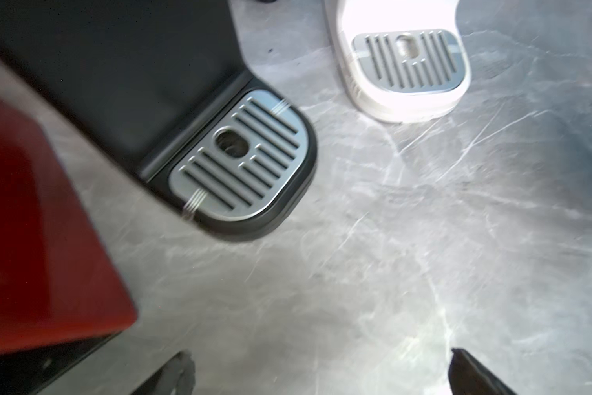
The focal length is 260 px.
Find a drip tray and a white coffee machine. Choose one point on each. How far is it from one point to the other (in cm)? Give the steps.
Drip tray: pixel (408, 62), depth ~ 23.8 cm
White coffee machine: pixel (392, 28), depth ~ 24.9 cm
Offset in the image plane ~ 3.8 cm
Depth offset = 24.9 - 23.8 = 1.1 cm
Distance = sqrt(offset in the image plane**2 + depth offset**2) = sqrt(3.8**2 + 1.1**2) = 4.0 cm
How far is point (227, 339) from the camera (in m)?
0.175
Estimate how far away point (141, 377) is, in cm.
16.4
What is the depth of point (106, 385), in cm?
16.1
